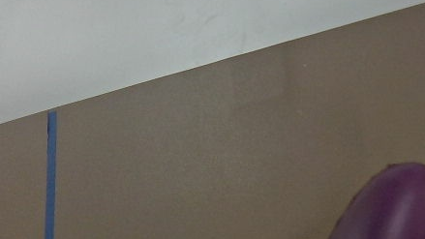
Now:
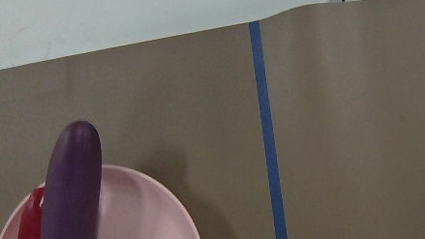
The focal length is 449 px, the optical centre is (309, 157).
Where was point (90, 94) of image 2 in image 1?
[322, 103]
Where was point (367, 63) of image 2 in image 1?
out of view
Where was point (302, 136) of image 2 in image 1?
out of view
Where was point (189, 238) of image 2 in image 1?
out of view
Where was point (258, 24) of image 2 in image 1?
out of view
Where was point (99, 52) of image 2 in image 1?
[335, 32]
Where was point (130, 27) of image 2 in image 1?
[355, 0]
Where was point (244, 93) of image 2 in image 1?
out of view
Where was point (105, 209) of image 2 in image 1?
out of view
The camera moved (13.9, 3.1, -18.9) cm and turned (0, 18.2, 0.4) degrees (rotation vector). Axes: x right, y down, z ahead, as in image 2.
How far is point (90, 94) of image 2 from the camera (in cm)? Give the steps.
Same point in image 1: (322, 103)
Lens distortion: small
With the camera's turn undone = (322, 103) rotated by (0, -18.2, -0.4) degrees = (175, 101)
Shift in x = 175 - 90 = 85 px
Pixels from centre = 175 - 309 = -134 px
Depth = (focal length · move right - pixels from centre · move ahead) / shift = (449 · 13.9 - (-134) · (-18.9)) / 85 = (6241.1 - 2532.6) / 85 = 3708.5 / 85 = 43.6 cm
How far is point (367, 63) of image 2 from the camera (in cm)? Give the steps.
Same point in image 1: out of view, so can't triangulate
Depth by eye ≈ 40.4 cm
